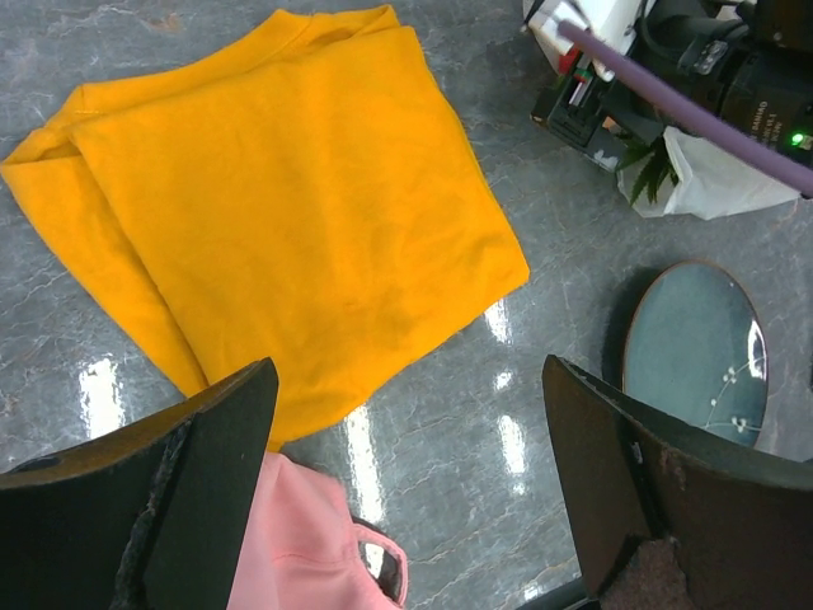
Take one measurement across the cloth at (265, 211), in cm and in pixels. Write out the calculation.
Physical size ≈ 26.0 cm
Opposite edges: (117, 323), (436, 84)
Size in pixels = sqrt((436 - 117)^2 + (323 - 84)^2) = 399 px
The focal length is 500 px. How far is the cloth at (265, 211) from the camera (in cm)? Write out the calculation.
Distance from the camera = focal length * physical size / size in pixels = 500 * 26.0 / 399 = 32.6 cm
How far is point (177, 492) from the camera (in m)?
0.09
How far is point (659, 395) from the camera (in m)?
0.45
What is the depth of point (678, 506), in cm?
7.4
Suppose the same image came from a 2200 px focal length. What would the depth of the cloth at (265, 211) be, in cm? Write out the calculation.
Distance from the camera = focal length * physical size / size in pixels = 2200 * 26.0 / 399 = 143.4 cm
